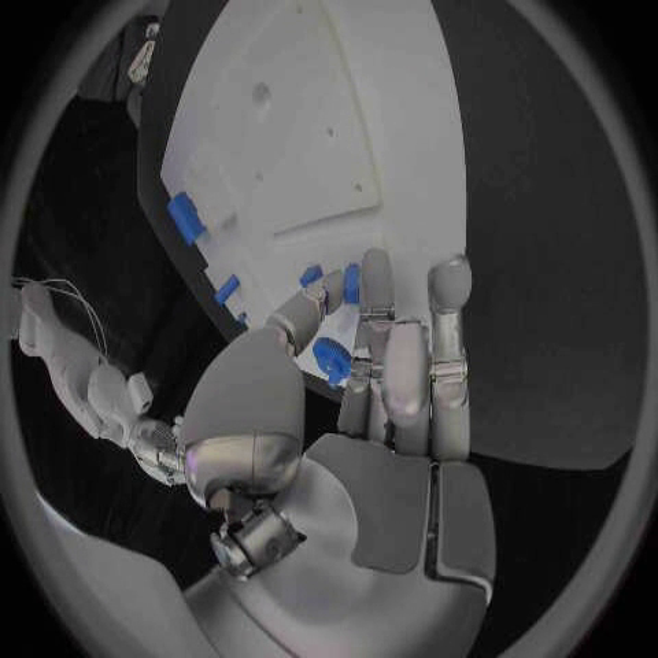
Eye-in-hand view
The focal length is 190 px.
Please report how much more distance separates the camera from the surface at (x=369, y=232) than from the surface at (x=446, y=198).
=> 3.6 centimetres
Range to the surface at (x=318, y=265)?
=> 14.8 centimetres
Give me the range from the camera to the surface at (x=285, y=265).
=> 17.8 centimetres
